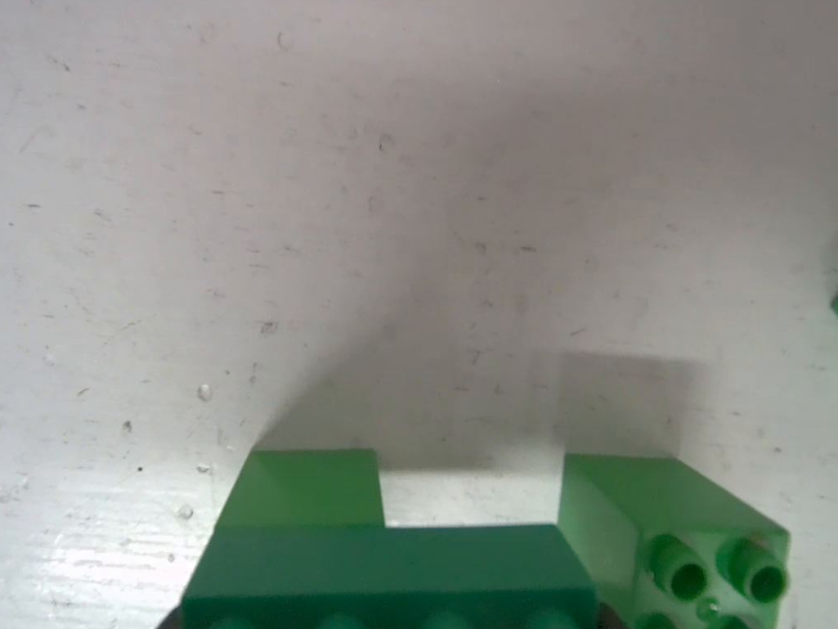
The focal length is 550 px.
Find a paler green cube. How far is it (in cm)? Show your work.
Location: (308, 489)
Opposite edges: (232, 490), (380, 487)
Size in pixels = sqrt((380 - 232)**2 + (490 - 487)**2) = 148 px
Real size ~ 3.1 cm
Depth = focal length * real size / size in pixels = 550 * 3.1 / 148 = 11.5 cm
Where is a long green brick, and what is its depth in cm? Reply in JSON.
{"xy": [375, 569], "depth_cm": 8.6}
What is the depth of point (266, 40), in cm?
12.5
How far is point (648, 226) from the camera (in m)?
0.139
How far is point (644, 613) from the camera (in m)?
0.110
